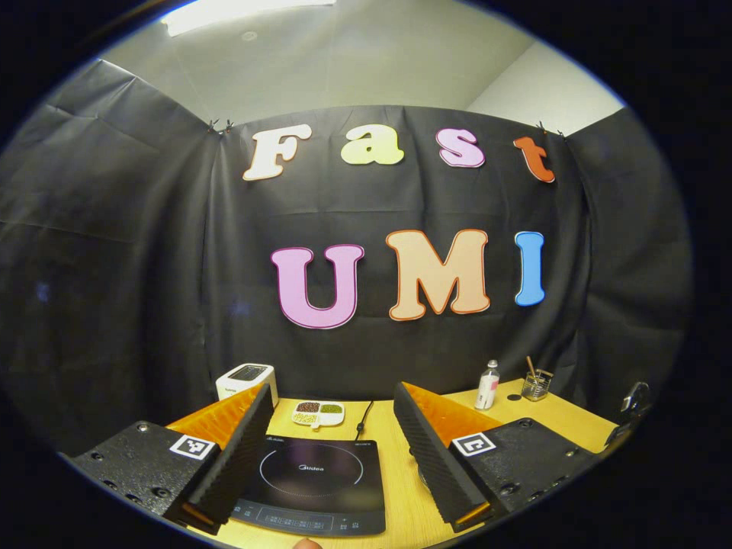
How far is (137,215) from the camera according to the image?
0.460 m

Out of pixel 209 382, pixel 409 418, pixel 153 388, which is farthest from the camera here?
pixel 209 382

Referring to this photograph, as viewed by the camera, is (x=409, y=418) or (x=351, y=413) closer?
(x=409, y=418)

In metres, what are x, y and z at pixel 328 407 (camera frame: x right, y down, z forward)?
(-0.104, 0.476, 0.657)

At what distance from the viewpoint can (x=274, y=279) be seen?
2.455 feet

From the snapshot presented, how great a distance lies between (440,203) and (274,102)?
1.452 m

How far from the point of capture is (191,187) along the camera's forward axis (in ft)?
2.245

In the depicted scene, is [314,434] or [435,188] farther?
[435,188]

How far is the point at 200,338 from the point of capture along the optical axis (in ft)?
2.276

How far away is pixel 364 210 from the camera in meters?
0.752

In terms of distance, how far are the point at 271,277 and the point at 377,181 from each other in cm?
50.5

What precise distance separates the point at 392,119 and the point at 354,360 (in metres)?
1.025

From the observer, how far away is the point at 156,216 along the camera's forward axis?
1.765ft

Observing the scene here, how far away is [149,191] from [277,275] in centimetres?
55.5

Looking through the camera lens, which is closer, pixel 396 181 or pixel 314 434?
pixel 314 434

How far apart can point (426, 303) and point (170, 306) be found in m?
0.825

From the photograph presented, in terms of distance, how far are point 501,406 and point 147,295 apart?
1173 mm

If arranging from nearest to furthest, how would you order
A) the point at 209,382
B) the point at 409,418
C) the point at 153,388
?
the point at 409,418
the point at 153,388
the point at 209,382

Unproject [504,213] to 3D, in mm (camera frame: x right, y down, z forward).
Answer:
(502, -242, 748)

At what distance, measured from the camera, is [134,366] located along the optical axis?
407mm

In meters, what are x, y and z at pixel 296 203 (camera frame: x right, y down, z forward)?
(-0.227, -0.270, 0.759)

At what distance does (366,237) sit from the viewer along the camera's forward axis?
0.748 meters

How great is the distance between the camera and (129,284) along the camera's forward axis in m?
0.437
